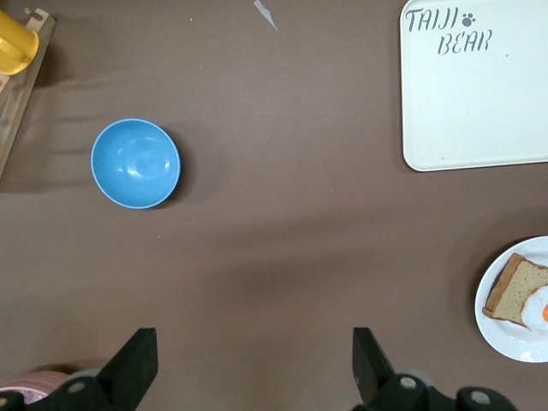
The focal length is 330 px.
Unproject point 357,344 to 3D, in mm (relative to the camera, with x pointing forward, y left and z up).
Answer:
(139, -34, -57)

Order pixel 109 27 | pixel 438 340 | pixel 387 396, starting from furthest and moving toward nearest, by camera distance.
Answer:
1. pixel 438 340
2. pixel 109 27
3. pixel 387 396

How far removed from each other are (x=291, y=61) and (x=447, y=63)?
0.245 m

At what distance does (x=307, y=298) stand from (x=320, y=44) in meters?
0.418

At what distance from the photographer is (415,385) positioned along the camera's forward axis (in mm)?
101

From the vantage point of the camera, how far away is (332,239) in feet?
1.844

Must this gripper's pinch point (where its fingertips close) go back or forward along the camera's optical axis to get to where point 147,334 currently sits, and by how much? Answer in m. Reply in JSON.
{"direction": "back", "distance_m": 0.020}

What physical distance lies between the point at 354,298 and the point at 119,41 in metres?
0.572

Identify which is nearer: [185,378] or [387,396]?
[387,396]

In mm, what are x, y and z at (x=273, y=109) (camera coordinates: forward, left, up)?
(532, 5, 161)

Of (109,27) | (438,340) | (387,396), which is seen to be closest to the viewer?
(387,396)

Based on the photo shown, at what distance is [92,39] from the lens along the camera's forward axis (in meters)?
0.519

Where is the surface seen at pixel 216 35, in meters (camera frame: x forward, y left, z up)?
(0.516, 0.095, 0.272)

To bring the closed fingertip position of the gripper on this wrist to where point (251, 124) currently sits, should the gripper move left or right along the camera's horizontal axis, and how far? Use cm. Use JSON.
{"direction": "left", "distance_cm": 3.1}

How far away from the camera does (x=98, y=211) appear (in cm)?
56.1

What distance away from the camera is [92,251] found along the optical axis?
572 mm

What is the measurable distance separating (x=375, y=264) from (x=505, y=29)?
41.8cm

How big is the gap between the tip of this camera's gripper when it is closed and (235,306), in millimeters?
437

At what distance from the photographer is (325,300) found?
0.578 meters

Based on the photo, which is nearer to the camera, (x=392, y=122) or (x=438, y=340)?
(x=392, y=122)

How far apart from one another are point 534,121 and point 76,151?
2.451 ft

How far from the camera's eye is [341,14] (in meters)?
0.509

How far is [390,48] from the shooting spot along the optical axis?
51.5cm

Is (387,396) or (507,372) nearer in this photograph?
(387,396)

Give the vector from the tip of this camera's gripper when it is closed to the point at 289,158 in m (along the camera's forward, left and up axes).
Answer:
(0.379, -0.032, 0.145)

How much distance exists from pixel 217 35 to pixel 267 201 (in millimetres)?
273

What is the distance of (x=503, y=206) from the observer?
1.801 feet
